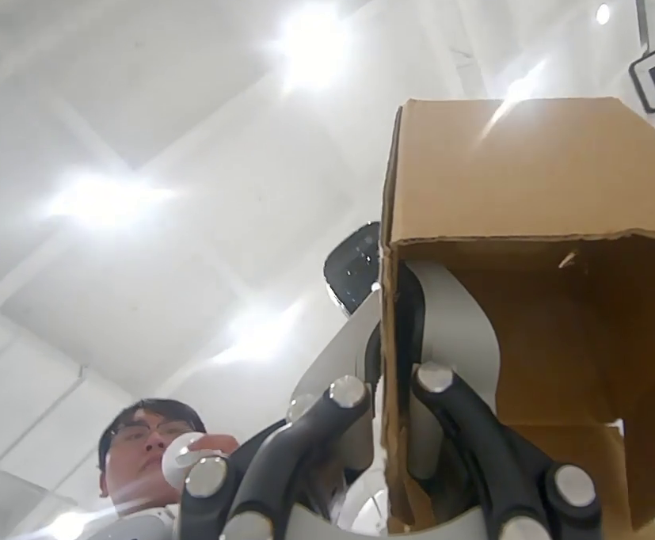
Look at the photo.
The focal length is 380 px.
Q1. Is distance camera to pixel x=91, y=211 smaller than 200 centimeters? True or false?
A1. false

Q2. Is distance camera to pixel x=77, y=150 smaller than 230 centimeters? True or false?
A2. false

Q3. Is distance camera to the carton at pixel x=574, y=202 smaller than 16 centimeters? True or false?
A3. true

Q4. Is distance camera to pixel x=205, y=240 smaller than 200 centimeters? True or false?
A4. false

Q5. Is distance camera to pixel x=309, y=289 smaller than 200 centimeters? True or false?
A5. false

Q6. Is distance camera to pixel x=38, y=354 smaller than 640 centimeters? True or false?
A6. true

